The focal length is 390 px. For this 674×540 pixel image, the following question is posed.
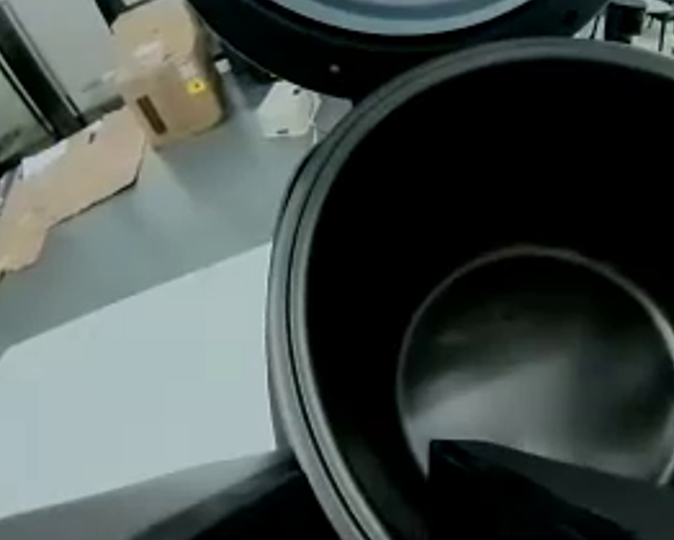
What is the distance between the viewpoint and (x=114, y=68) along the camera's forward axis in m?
2.456

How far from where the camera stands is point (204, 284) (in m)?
0.426

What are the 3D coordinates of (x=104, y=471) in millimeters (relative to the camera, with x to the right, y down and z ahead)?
(-224, 192, 324)

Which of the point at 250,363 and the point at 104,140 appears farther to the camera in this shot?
the point at 104,140

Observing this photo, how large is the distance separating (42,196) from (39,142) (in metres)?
0.706

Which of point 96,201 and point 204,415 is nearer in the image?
point 204,415

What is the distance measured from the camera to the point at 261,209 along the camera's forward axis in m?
1.649

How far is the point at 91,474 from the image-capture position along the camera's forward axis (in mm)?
323

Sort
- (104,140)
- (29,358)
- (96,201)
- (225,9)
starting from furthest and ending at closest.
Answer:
(104,140) → (96,201) → (29,358) → (225,9)

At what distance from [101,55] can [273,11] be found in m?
3.095

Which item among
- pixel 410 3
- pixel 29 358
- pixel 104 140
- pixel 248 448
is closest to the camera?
pixel 410 3

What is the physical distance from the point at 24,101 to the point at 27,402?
3.044 meters

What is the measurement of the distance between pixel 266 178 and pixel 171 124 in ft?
2.717

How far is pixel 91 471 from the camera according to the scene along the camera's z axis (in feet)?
1.065

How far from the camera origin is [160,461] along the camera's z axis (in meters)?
0.322

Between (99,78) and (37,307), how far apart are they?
5.889ft

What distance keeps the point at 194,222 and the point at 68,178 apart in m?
1.288

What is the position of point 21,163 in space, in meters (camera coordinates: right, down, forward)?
(-2.503, -0.814, 2.595)

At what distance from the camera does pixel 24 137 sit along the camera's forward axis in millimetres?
2477

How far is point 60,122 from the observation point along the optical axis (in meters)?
2.561

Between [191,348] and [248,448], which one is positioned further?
[191,348]

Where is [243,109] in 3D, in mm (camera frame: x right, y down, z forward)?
(-567, -948, 2184)

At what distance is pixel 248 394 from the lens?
1.118 feet
